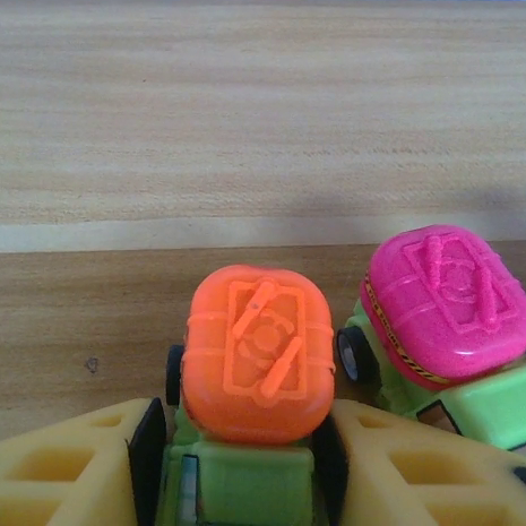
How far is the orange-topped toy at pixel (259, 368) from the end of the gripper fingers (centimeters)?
Roughly 2.8 cm
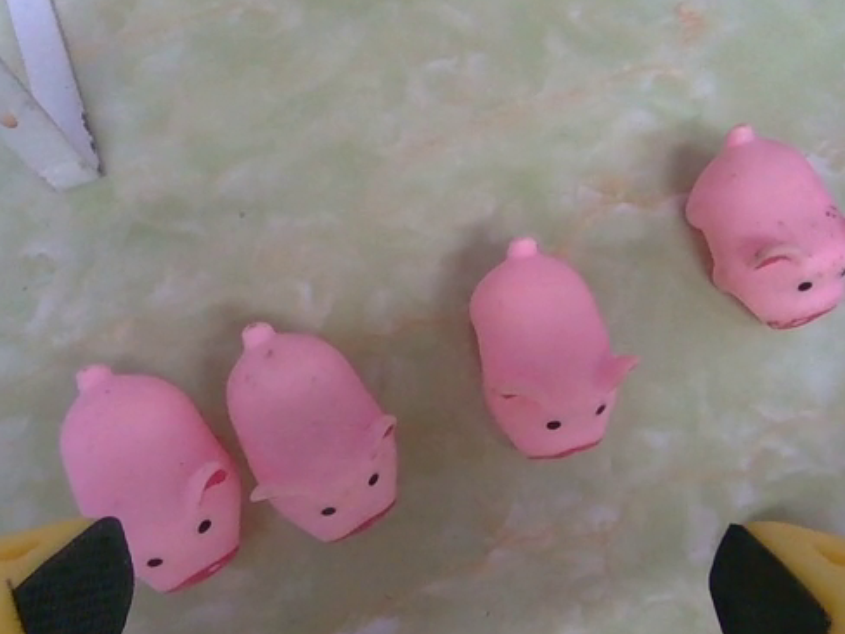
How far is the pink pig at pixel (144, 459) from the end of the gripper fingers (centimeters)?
Roughly 7.0 cm
